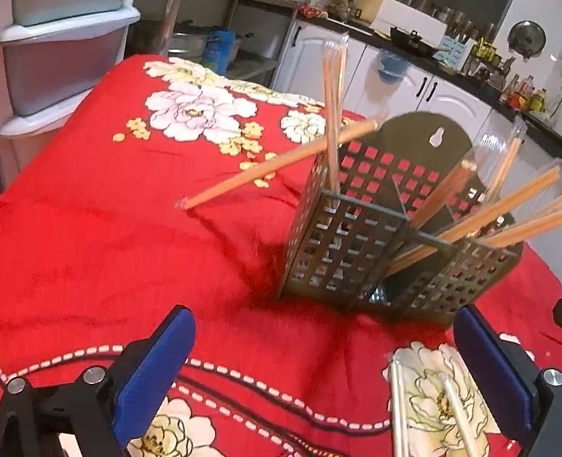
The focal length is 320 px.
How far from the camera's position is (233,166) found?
369mm

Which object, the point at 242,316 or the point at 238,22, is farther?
the point at 238,22

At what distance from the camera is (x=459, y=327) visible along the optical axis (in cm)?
9.5

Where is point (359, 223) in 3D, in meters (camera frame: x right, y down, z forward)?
(0.051, -0.003, 0.203)

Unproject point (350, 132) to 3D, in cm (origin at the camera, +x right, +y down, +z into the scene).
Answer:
(4.0, -5.7, 18.1)

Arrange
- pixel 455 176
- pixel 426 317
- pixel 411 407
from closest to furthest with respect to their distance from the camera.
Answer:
pixel 455 176, pixel 411 407, pixel 426 317

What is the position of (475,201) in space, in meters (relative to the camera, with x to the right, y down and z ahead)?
(0.179, -0.025, 0.257)

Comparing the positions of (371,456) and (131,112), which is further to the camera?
(131,112)

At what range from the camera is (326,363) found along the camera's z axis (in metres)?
0.215

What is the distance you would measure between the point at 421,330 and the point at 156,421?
0.749 feet

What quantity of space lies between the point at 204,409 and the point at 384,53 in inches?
69.46

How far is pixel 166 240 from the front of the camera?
25.6cm

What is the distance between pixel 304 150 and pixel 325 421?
0.181 metres

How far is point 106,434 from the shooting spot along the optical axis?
0.051 metres

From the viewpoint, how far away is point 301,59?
1628 millimetres

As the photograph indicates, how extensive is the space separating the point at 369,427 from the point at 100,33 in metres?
0.664

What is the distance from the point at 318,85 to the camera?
1701mm

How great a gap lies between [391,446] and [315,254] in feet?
0.490

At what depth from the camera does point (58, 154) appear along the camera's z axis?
0.293 m

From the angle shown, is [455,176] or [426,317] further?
[426,317]

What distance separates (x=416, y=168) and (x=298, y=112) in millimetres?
308

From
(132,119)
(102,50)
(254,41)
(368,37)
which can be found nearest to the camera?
(132,119)

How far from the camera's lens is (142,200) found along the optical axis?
28.2cm
